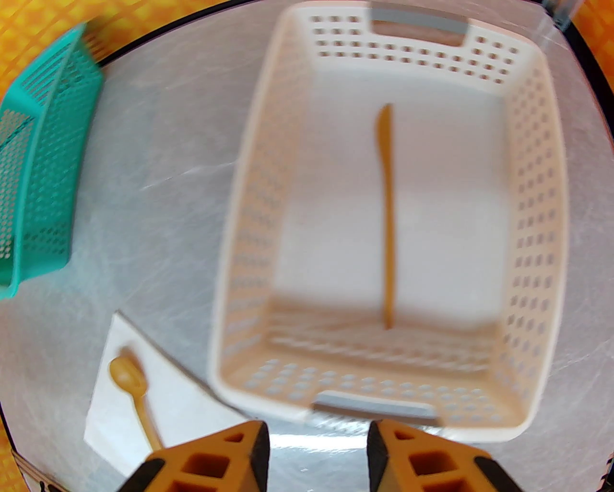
Getting the TCP in line with the knife-shaped utensil takes 5.8 cm to the right and 0.7 cm up.
In the gripper's forward direction, the gap from the tips to the knife-shaped utensil measures 18.4 cm.
